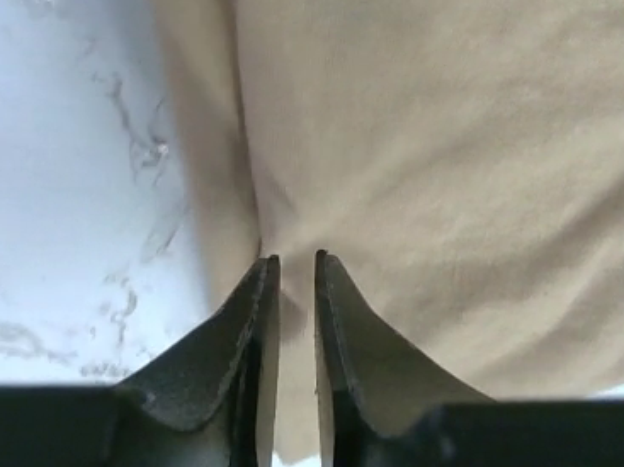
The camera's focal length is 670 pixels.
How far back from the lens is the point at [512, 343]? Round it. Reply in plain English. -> The depth of the point at [512, 343] is 0.20 m.
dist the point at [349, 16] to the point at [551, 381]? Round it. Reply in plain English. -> In the real scene, the point at [349, 16] and the point at [551, 381] are separated by 0.14 m, point to point.
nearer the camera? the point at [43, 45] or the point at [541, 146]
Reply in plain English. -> Of the two, the point at [43, 45] and the point at [541, 146], the one nearest the camera is the point at [43, 45].
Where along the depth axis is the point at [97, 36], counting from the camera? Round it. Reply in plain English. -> The depth of the point at [97, 36] is 0.13 m.
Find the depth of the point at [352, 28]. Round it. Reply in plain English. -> The distance between the lens and the point at [352, 28] is 0.14 m.
